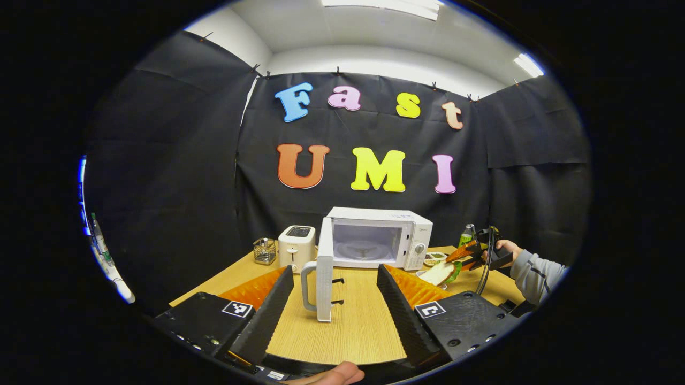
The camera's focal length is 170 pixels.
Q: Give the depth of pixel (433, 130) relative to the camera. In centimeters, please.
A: 94.3 centimeters
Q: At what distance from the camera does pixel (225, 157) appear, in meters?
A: 0.777 meters
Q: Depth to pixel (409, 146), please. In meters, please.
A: 0.974 meters
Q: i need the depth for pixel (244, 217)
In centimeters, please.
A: 90.6 centimeters
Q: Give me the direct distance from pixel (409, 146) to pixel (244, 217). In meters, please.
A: 1.131 meters
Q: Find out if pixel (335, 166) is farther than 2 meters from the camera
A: Nope
